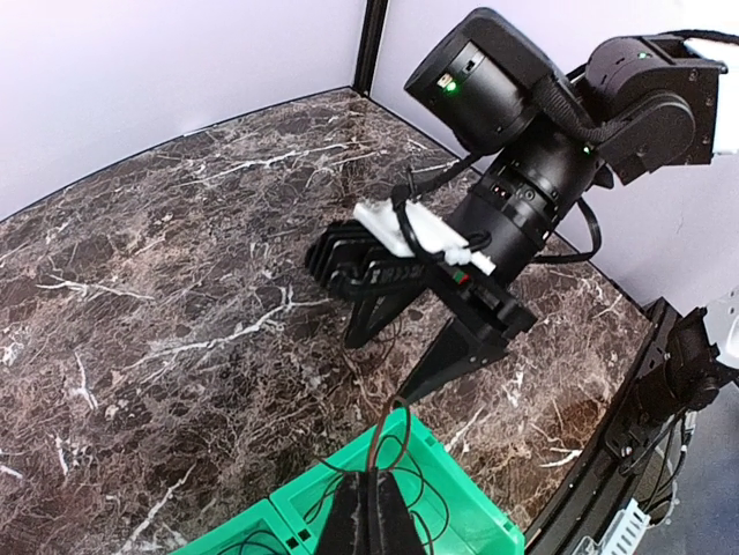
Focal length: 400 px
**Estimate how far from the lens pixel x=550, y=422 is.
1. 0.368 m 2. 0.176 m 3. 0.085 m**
1. 0.368 m

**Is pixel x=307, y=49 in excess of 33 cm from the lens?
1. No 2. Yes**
2. Yes

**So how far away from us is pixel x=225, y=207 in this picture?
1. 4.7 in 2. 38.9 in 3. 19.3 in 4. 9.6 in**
3. 19.3 in

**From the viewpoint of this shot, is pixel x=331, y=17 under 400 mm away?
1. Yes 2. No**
2. No

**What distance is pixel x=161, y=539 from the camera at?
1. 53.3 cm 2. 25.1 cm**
2. 25.1 cm

